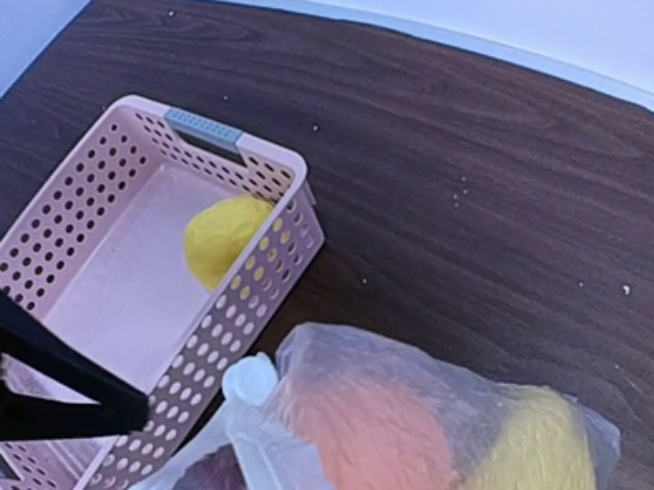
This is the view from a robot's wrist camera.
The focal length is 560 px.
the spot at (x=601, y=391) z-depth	12.3 inches
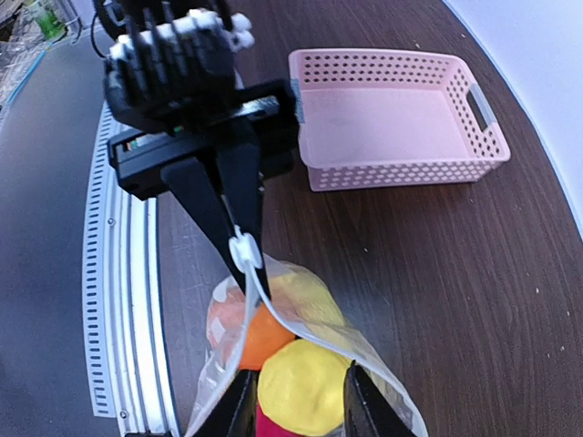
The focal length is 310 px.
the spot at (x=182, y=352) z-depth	13.5 inches
